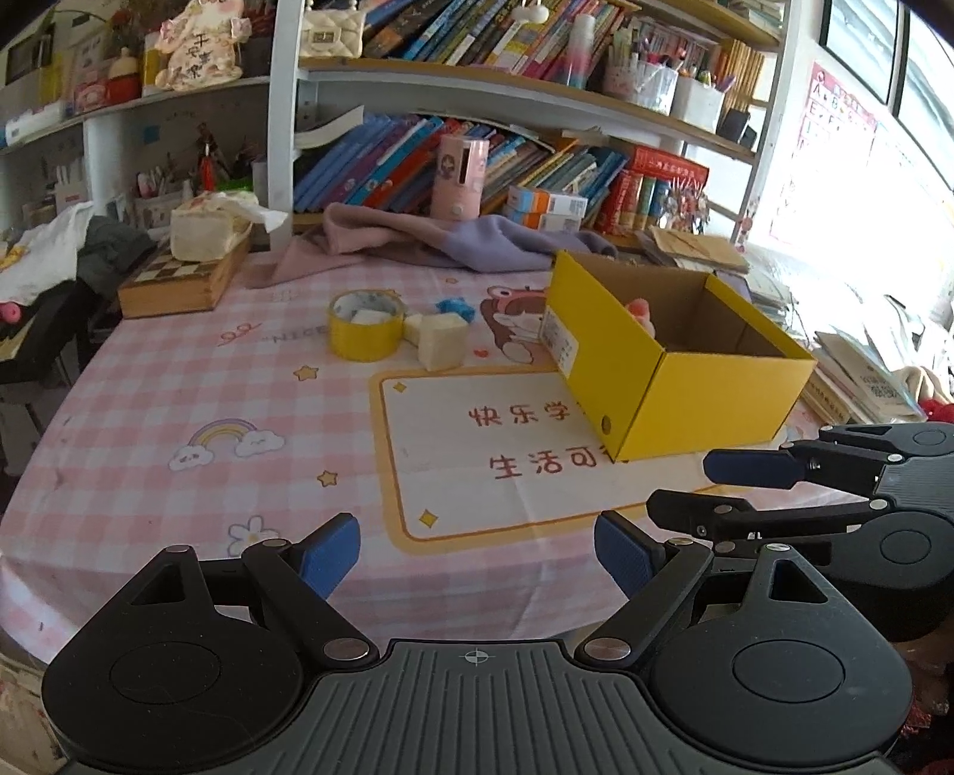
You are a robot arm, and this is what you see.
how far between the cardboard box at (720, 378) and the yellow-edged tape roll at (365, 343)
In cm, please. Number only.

34.3

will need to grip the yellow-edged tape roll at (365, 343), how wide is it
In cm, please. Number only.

7.8

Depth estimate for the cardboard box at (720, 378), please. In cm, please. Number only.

35.1

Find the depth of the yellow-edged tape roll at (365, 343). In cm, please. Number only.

44.3

